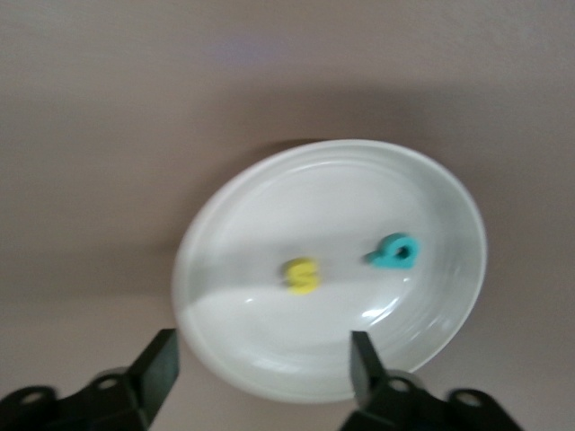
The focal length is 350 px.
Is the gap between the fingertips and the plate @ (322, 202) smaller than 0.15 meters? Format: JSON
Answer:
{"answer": true}
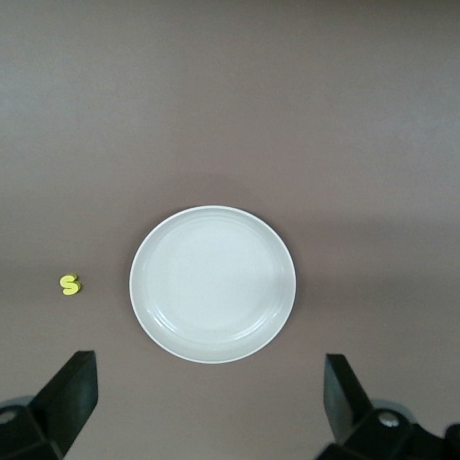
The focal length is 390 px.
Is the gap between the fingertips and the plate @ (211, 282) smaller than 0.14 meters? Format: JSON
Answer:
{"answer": false}
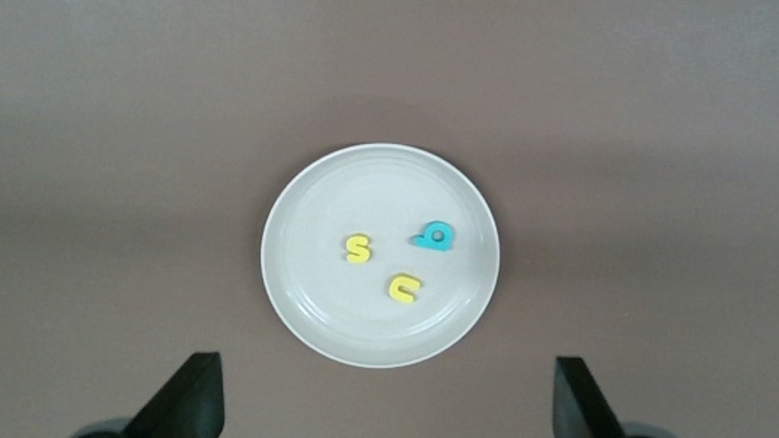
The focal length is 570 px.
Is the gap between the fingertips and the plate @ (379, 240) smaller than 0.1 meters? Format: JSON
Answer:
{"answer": false}
